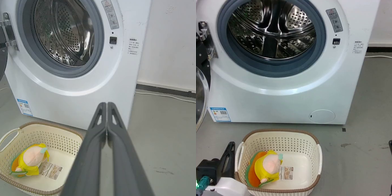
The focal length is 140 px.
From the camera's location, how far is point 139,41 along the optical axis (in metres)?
0.407

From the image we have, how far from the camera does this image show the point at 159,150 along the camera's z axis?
26.08 inches

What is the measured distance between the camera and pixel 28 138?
0.612 m

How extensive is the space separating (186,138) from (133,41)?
1.999 feet

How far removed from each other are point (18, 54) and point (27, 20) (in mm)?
143

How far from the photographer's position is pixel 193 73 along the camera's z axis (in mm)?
908

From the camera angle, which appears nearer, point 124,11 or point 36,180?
point 124,11

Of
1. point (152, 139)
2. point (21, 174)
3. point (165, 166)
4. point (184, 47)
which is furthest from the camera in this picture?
point (184, 47)

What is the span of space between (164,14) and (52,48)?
663 mm

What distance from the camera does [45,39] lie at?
24.18 inches

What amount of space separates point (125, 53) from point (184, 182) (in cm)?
56.0

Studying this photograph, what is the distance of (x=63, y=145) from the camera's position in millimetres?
629

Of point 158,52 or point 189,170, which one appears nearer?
point 189,170

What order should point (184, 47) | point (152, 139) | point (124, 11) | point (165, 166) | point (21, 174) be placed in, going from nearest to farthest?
point (124, 11)
point (21, 174)
point (165, 166)
point (152, 139)
point (184, 47)

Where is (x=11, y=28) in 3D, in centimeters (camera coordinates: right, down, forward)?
(-33.3, -26.7, 54.0)

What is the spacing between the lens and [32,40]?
579 mm

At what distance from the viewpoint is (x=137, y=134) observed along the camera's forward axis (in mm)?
745

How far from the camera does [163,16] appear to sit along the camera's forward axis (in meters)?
0.789

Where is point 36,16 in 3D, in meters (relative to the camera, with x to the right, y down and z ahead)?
(-0.247, -0.328, 0.564)

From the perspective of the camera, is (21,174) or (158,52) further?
(158,52)

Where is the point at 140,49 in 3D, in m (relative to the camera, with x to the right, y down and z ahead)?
(0.128, -0.148, 0.419)

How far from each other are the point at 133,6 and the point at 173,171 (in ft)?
2.105

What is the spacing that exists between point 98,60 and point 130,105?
0.211 m
